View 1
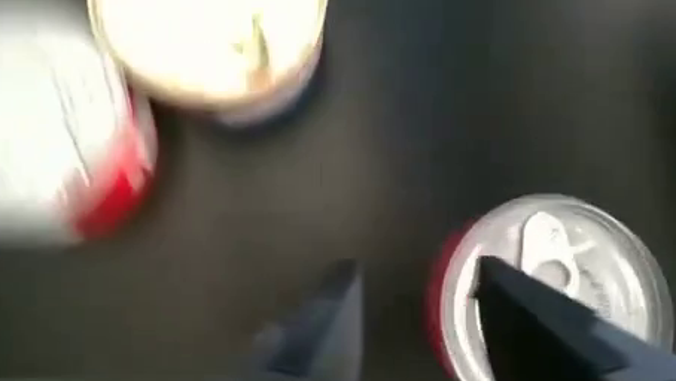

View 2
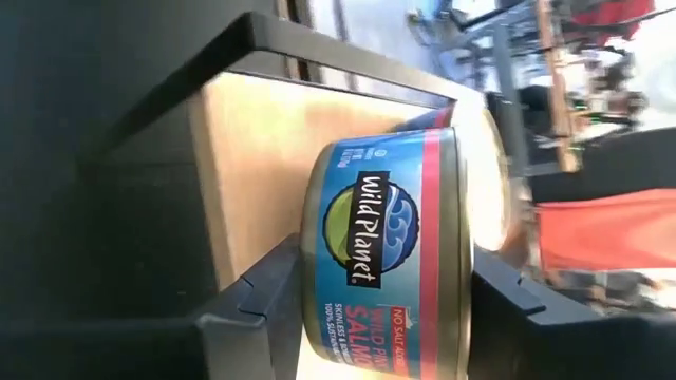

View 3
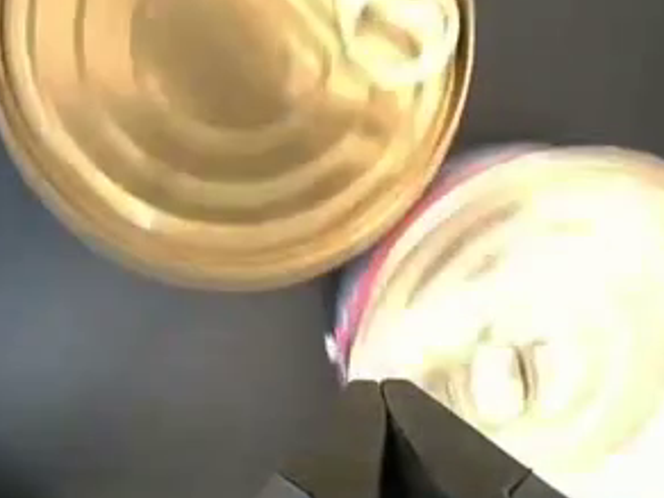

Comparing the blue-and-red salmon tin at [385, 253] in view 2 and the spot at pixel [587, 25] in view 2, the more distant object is the spot at pixel [587, 25] in view 2.
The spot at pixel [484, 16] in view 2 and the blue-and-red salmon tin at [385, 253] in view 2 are 361.6 cm apart.
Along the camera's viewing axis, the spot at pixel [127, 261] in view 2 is 22.1 cm out.
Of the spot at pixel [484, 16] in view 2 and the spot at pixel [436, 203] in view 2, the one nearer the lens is the spot at pixel [436, 203] in view 2.
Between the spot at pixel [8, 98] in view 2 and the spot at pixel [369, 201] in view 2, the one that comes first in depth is the spot at pixel [369, 201] in view 2.
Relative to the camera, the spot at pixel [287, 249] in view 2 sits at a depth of 9.2 cm.
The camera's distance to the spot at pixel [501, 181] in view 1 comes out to 21.6 cm.
